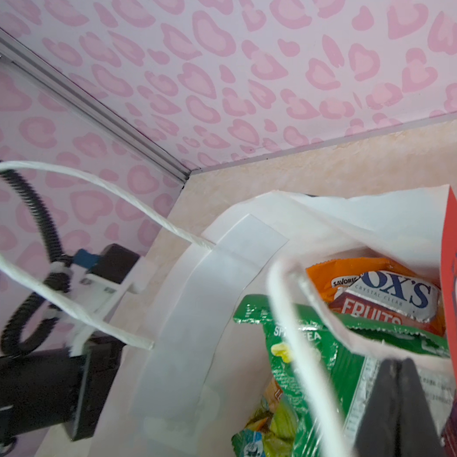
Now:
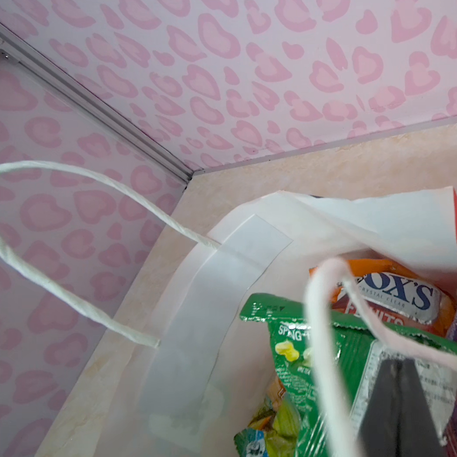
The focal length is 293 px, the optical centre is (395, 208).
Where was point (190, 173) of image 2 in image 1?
[188, 172]
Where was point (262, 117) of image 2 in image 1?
[258, 115]
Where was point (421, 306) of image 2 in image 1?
[419, 304]
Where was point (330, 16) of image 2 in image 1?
[325, 13]
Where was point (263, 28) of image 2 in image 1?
[259, 25]
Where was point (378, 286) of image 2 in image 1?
[376, 285]
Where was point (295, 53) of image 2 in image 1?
[291, 51]
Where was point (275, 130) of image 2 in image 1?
[272, 129]
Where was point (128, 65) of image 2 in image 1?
[122, 64]
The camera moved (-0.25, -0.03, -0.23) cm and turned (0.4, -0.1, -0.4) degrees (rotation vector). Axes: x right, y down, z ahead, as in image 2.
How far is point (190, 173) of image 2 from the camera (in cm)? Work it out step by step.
In image 1: (188, 172)
Lens distortion: small
With the camera's turn undone = (188, 172) rotated by (-0.4, 0.1, 0.4) degrees = (189, 173)
Shift in x = 189 - 190 = -1 px, too small to triangulate
Estimated depth ≈ 84.7 cm
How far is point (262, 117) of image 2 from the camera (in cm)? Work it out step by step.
In image 1: (258, 115)
Lens distortion: small, but non-square pixels can throw off triangulation
Estimated depth ≈ 64.9 cm
